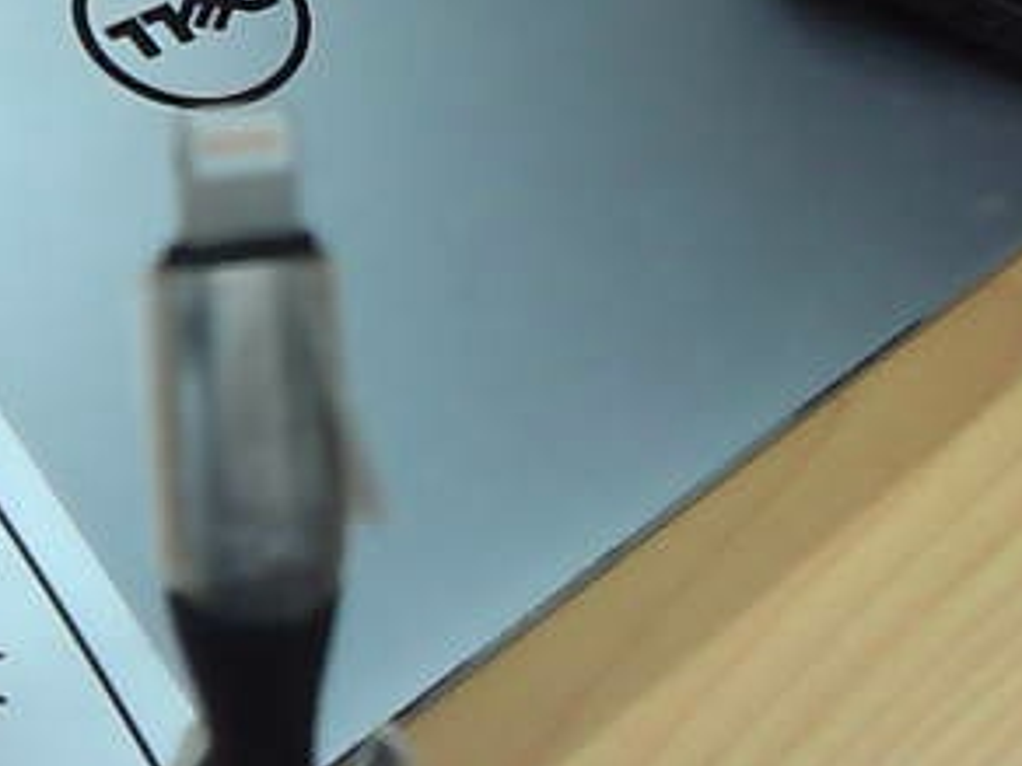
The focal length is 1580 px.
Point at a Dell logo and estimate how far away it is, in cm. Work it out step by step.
Pixel: (187, 12)
Opposite edges: (75, 17), (309, 17)
Span in the image = 309 − 75 = 234 px
True span ≈ 4.0 cm
Distance = focal length × true span / span in the image = 1580 × 4.0 / 234 = 27.0 cm
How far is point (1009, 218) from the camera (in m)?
0.29
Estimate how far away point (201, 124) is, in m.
0.26
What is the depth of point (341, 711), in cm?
21.1
